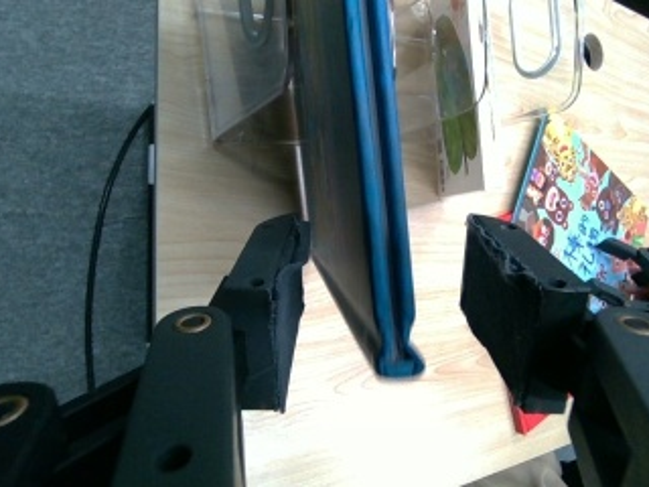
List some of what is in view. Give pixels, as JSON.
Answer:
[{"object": "blue book", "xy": [372, 153]}]

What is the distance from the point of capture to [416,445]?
1.403ft

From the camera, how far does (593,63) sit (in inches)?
22.80

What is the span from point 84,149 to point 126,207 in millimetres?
135

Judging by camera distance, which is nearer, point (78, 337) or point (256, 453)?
point (256, 453)

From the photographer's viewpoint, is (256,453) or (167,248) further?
(256,453)

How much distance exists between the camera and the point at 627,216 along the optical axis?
1.910ft

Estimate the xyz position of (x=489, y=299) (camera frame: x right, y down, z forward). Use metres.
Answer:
(0.035, 0.012, 0.092)

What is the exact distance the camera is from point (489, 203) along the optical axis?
0.479 meters

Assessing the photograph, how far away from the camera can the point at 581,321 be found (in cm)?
7.3

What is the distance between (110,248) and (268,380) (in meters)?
0.912

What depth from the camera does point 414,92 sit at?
365 mm

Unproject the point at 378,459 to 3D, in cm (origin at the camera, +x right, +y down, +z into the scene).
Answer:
(5.0, 20.1, 40.6)

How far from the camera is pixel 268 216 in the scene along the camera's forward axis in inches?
14.04

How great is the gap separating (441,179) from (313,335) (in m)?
0.201

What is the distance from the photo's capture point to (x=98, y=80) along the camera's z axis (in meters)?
0.885

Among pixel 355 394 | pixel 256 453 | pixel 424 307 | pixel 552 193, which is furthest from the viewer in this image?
pixel 552 193

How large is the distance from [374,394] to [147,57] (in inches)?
33.56
